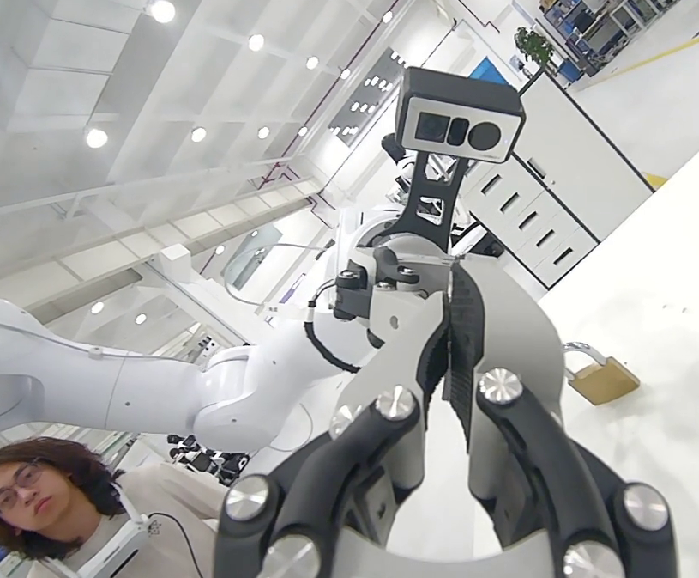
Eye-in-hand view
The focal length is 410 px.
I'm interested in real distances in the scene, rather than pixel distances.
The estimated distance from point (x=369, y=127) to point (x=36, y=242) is 4.05 meters.
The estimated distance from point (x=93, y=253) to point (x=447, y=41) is 5.20 meters.
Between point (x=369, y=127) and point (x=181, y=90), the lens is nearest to point (x=181, y=90).
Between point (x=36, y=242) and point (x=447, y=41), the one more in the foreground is point (x=36, y=242).
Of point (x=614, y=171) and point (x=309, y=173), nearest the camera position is point (x=614, y=171).
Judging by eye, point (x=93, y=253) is 4.77 meters from the camera.
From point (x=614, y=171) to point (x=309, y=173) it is 5.10 meters.
